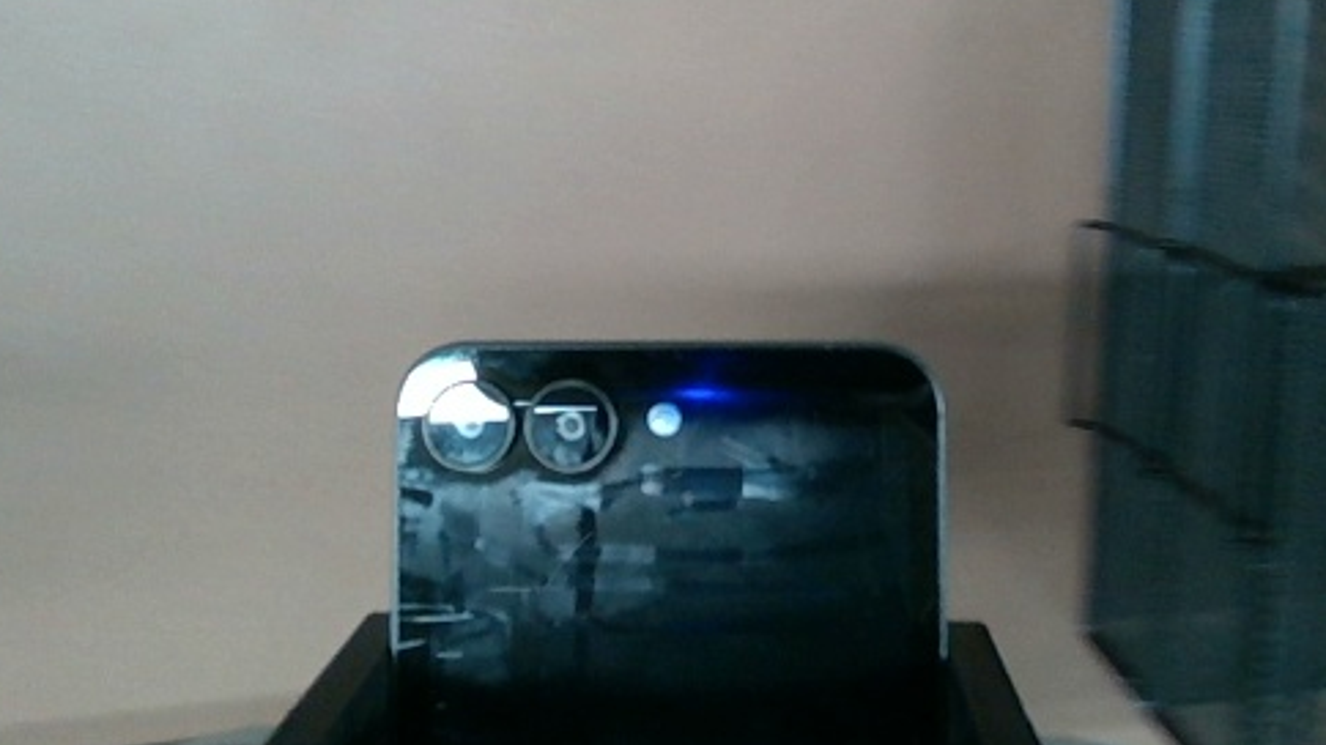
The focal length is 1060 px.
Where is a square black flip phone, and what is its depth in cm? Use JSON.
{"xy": [672, 628], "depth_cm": 14.2}
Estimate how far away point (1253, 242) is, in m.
0.341
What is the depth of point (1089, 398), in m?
0.466
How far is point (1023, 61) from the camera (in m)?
0.439
